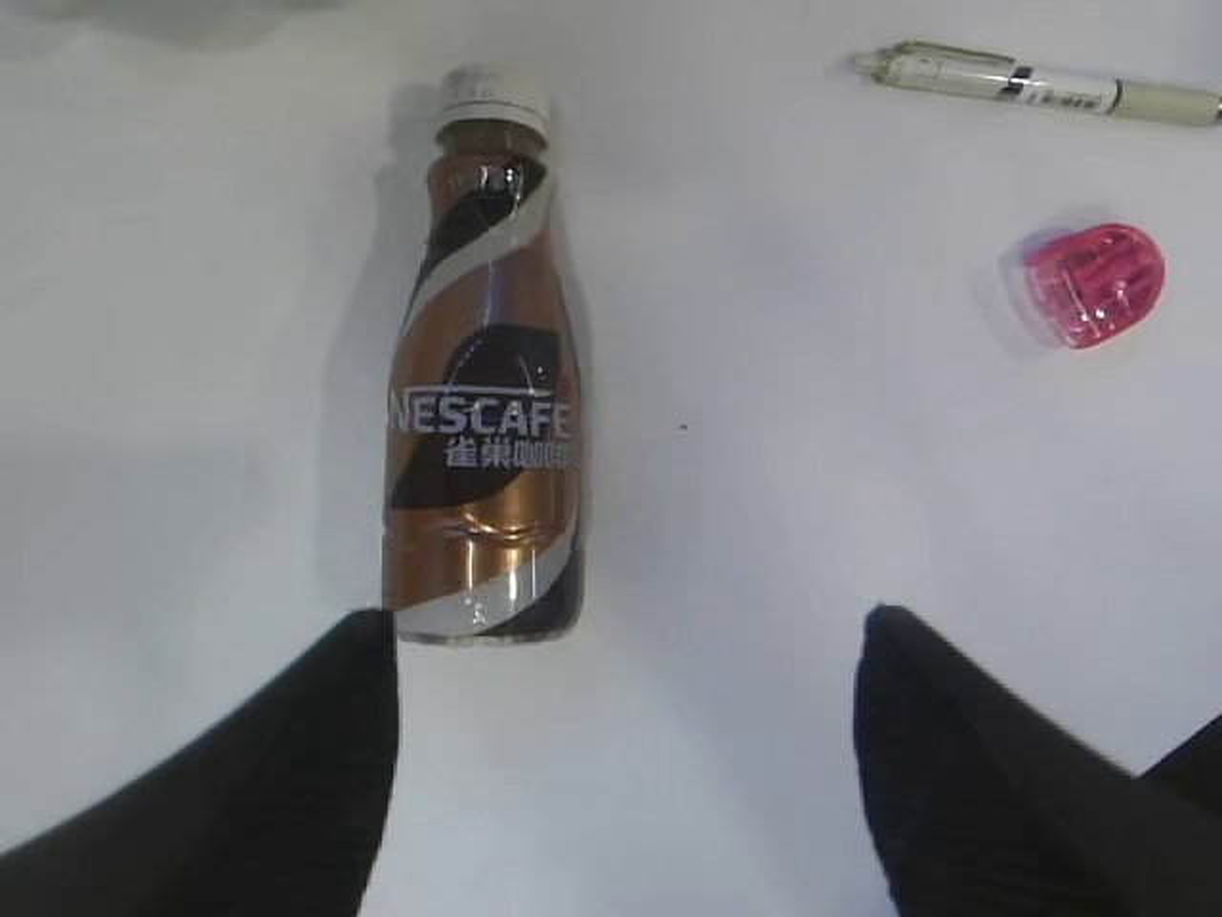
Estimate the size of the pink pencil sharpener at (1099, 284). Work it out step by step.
Real size ≈ 3.7 cm
Edge pixels: (1075, 233), (1122, 332)
Apparent size = √((1122 − 1075)² + (332 − 233)²) = 110 px
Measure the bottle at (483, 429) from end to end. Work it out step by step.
Real size ≈ 16.3 cm
Edge pixels: (480, 641), (490, 68)
Apparent size = √((490 − 480)² + (641 − 68)²) = 573 px
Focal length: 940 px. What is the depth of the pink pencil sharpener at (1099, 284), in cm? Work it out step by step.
Distance = focal length × real size ÷ apparent size = 940 × 3.7 ÷ 110 = 31.6 cm
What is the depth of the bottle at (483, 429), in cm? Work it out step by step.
Distance = focal length × real size ÷ apparent size = 940 × 16.3 ÷ 573 = 26.7 cm
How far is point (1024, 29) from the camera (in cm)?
33.5
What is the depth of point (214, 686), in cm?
29.8
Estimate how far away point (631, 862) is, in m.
0.314
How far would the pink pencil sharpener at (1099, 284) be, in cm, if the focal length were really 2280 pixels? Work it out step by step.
Distance = focal length × real size ÷ apparent size = 2280 × 3.7 ÷ 110 = 76.7 cm
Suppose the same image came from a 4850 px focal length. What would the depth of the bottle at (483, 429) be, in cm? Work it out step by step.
Distance = focal length × real size ÷ apparent size = 4850 × 16.3 ÷ 573 = 138.0 cm
